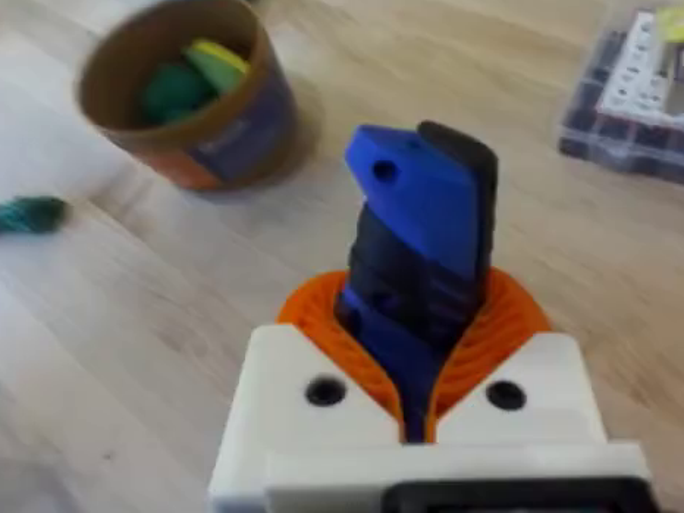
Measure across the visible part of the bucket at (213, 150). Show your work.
Physical size ≈ 12.4 cm
Edges: (109, 139), (274, 56)
Size in the image = √((274 − 109)² + (139 − 56)²) = 185 px
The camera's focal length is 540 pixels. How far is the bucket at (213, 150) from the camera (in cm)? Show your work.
Depth = focal length × physical size ÷ size in the image = 540 × 12.4 ÷ 185 = 36.2 cm
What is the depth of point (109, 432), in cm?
35.2
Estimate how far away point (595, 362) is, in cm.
31.9
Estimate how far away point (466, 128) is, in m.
0.405
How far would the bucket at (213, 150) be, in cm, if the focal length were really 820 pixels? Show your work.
Depth = focal length × physical size ÷ size in the image = 820 × 12.4 ÷ 185 = 55.0 cm
